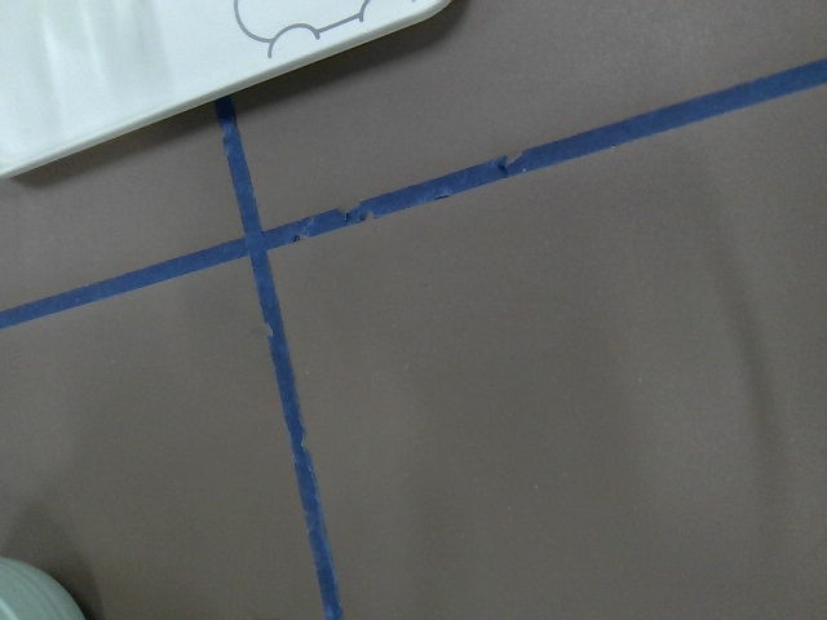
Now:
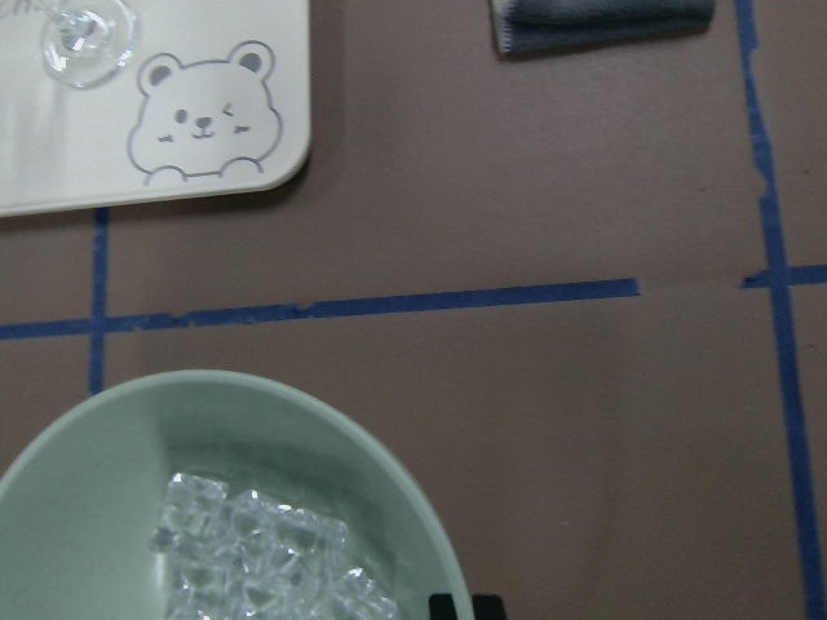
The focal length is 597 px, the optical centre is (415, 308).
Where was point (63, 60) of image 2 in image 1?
out of view
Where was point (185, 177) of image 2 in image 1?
[317, 34]
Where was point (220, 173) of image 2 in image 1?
[361, 16]
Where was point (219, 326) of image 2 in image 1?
[405, 210]
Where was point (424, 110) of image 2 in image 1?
out of view
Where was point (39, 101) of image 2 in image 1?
out of view
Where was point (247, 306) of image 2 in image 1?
[436, 177]
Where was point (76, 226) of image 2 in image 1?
[199, 130]
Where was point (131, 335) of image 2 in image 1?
[298, 245]
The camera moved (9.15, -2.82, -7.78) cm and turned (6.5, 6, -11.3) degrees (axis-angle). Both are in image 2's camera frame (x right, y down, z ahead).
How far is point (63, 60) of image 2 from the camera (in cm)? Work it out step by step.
Match in image 1: out of view, so can't triangulate
Depth ≈ 40.3 cm
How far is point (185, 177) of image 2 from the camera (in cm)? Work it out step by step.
Match in image 1: (317, 34)
Lens distortion: small
Without the rotation = (317, 34) rotated by (-6.5, -6, 11.3) degrees = (306, 89)
Disparity in x = 306 - 185 = 121 px
Pixels from centre = 306 - 415 = -109 px
Depth = (focal length · move right - pixels from centre · move ahead) / disparity = (597 · 9.15 - (-109) · (-7.78)) / 121 = (5462.55 - 848.02) / 121 = 4614.53 / 121 = 38.1 cm
